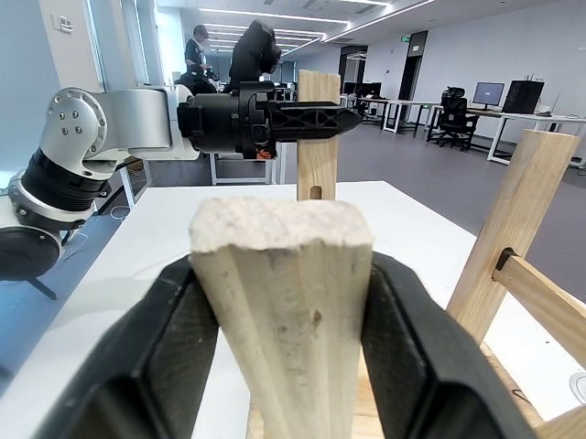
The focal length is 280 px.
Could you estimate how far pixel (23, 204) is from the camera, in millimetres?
~255 millimetres
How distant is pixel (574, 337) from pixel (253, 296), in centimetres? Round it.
~18 centimetres
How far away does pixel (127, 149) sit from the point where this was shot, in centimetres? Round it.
~26 centimetres
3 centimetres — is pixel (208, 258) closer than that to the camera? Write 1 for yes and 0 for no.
0
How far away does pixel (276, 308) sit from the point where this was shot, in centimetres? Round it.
~7 centimetres
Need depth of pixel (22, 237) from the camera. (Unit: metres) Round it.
~0.26 metres
